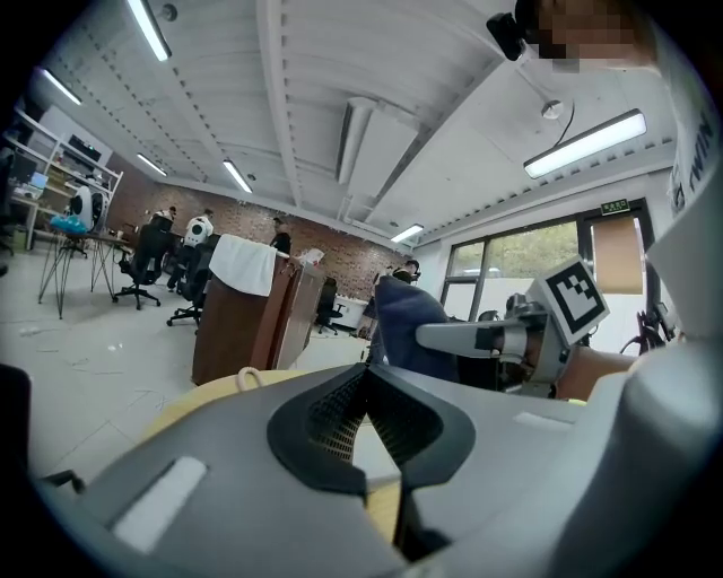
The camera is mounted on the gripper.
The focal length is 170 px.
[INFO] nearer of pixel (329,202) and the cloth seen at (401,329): cloth seen at (401,329)
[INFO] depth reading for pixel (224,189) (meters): 3.54
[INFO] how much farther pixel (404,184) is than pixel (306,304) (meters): 1.12
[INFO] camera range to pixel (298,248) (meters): 4.06
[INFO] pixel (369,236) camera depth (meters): 4.48
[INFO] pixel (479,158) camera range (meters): 1.53
